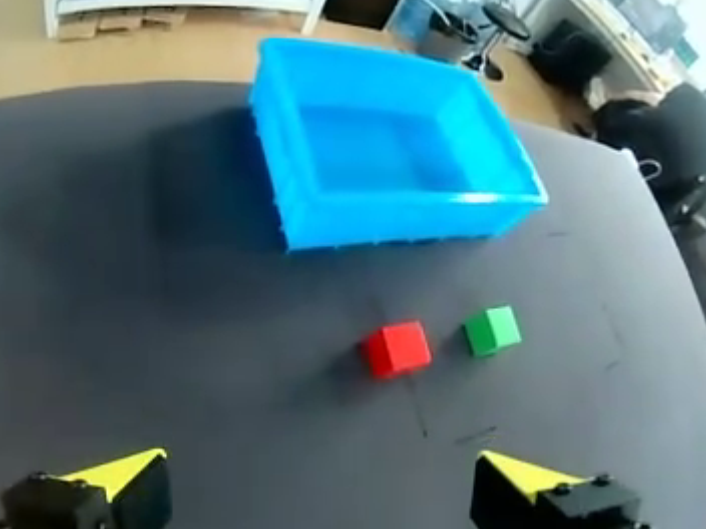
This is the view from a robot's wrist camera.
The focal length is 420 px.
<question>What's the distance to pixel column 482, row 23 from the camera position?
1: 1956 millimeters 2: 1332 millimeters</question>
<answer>1</answer>
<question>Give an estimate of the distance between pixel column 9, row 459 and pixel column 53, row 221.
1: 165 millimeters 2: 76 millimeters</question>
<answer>1</answer>
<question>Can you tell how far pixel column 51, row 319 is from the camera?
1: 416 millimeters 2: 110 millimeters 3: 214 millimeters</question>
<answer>3</answer>
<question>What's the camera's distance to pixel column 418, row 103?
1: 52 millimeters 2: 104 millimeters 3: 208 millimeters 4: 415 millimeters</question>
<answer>4</answer>
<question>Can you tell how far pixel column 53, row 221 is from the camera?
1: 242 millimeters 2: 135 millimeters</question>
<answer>1</answer>
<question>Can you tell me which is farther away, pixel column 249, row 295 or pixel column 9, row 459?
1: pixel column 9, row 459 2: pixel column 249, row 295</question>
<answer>2</answer>
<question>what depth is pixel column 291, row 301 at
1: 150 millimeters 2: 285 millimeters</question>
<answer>2</answer>
